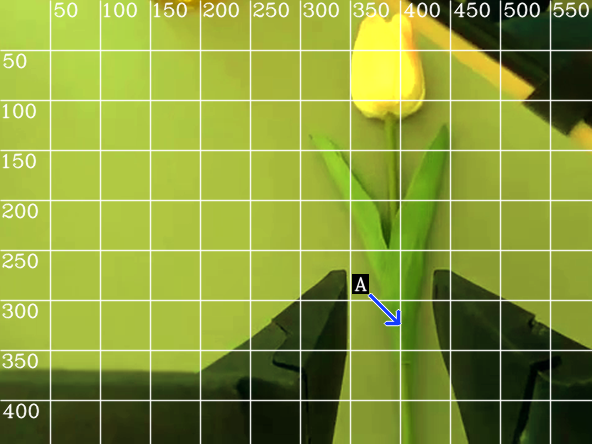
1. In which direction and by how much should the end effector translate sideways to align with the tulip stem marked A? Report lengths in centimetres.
0.7 cm to the right.
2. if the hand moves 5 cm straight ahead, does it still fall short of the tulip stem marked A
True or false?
False.
